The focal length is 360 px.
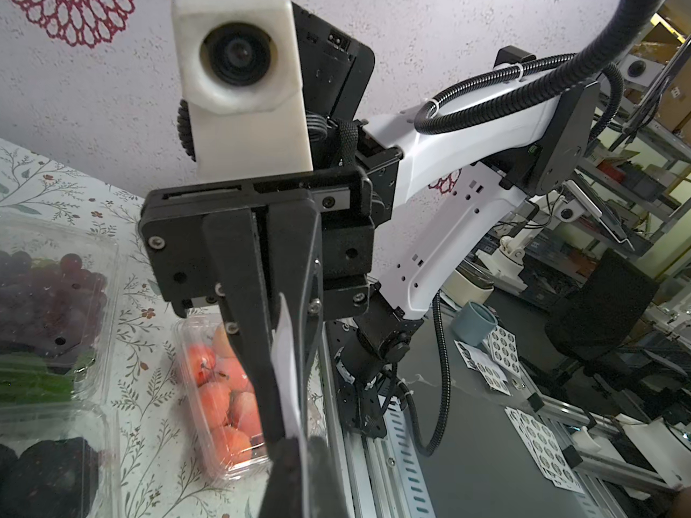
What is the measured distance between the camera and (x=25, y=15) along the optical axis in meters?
0.514

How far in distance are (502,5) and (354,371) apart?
24.02 inches

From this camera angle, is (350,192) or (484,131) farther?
(484,131)

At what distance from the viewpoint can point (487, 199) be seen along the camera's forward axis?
41.9cm

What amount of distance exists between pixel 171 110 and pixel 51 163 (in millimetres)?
216

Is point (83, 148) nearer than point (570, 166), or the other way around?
point (570, 166)

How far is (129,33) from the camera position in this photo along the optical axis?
1.812 ft

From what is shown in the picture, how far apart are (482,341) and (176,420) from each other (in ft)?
2.418

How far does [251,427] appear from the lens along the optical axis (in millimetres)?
349

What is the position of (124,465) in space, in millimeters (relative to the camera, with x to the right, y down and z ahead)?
(-200, 175, 310)

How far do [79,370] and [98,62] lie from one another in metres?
0.530

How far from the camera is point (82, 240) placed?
1.549 ft

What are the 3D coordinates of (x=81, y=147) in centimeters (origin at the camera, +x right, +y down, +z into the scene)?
(-49.2, -19.5, 62.2)

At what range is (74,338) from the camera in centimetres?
28.6

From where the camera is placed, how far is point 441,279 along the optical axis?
0.471 m

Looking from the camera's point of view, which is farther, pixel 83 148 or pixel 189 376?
pixel 83 148

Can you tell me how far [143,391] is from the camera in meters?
0.368
